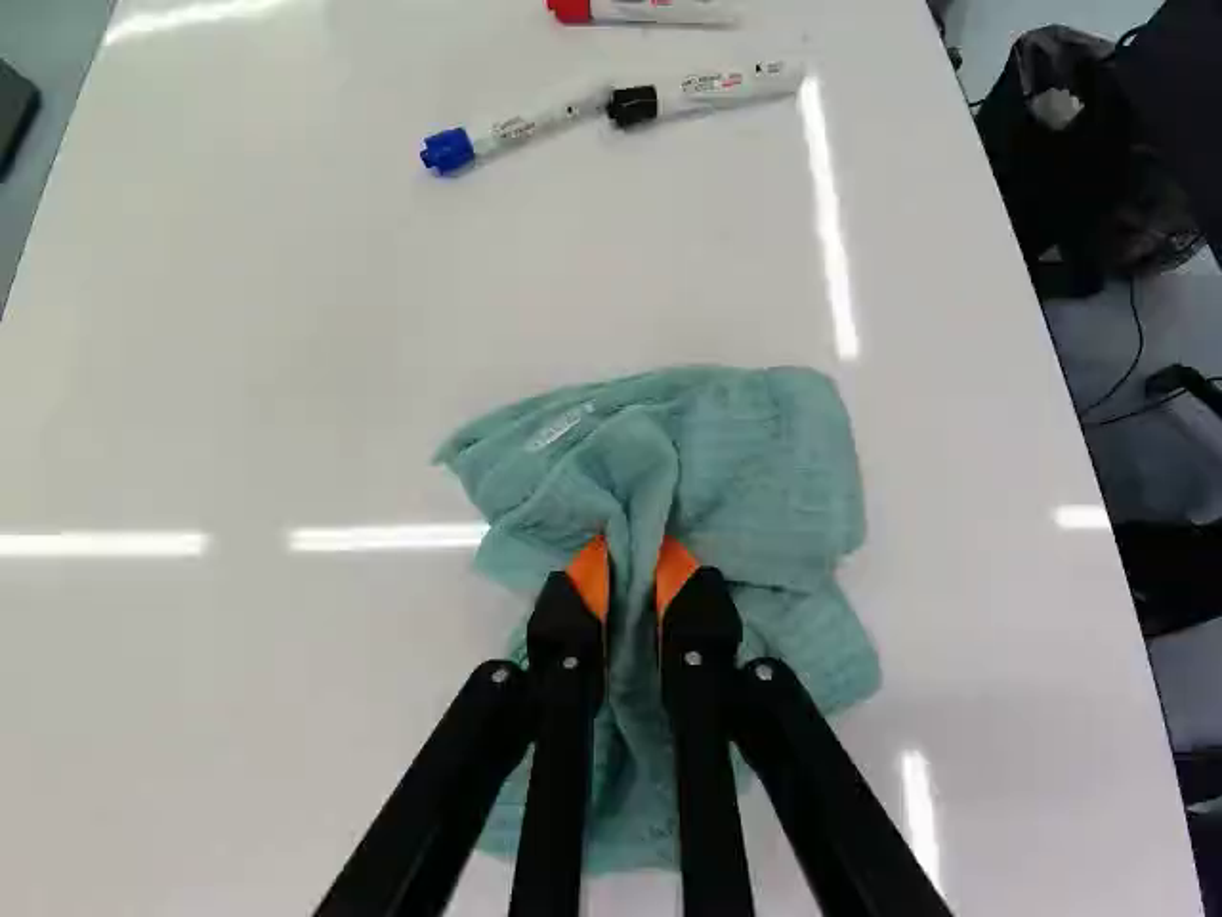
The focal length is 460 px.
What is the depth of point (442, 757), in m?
0.10
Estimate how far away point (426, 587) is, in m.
0.22
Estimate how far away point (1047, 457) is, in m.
0.23
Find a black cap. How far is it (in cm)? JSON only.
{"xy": [634, 106], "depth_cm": 26.7}
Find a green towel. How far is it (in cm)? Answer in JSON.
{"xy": [728, 459], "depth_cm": 20.1}
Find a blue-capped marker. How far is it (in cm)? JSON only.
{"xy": [451, 148], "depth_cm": 26.2}
